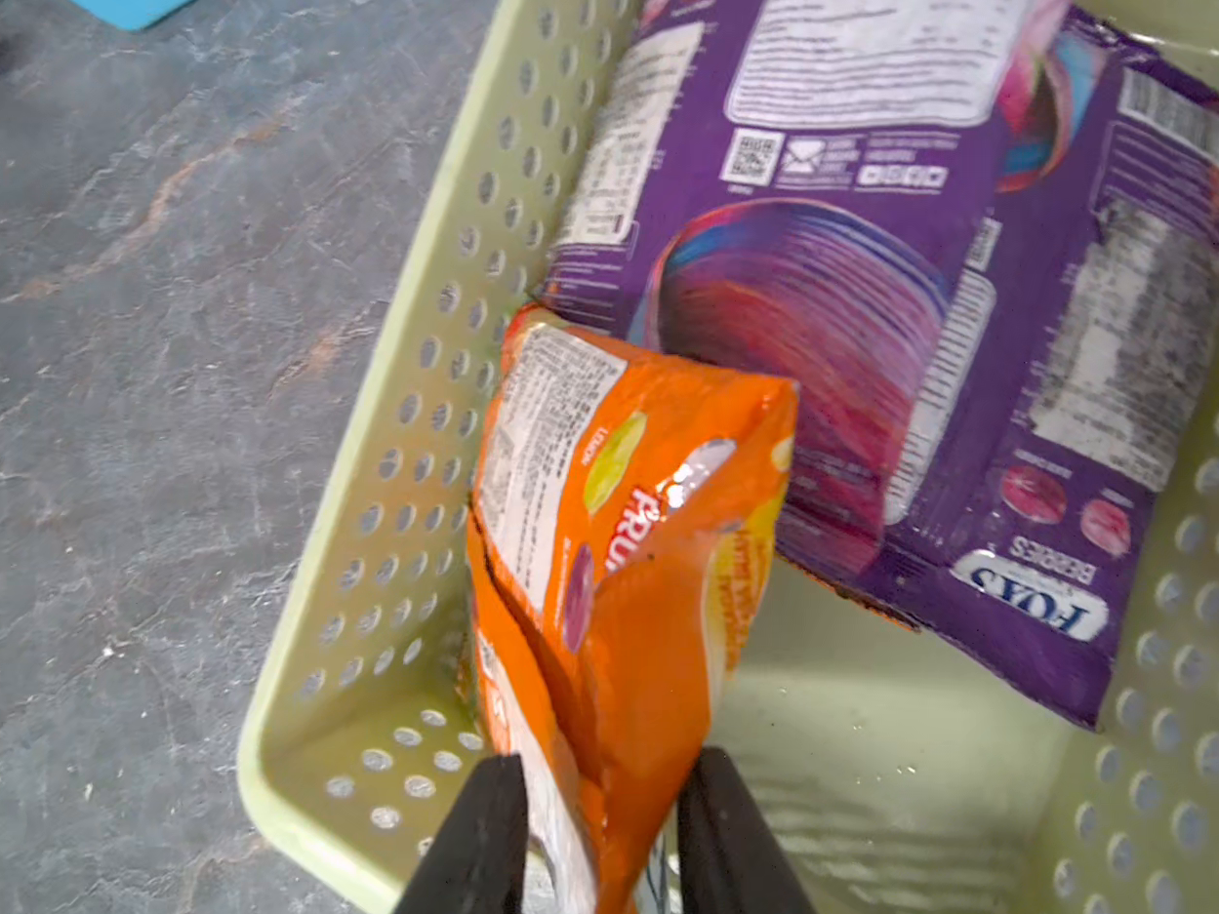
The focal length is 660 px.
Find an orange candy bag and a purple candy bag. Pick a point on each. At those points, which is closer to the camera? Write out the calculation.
Orange candy bag: at (638, 446), depth ~ 10.9 cm
Purple candy bag: at (873, 211), depth ~ 13.8 cm
Comparison: 10.9 < 13.8
Answer: orange candy bag
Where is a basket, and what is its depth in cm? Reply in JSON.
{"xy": [1055, 881], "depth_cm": 17.2}
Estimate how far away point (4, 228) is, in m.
0.326
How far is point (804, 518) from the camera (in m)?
0.138
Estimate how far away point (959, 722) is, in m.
0.198
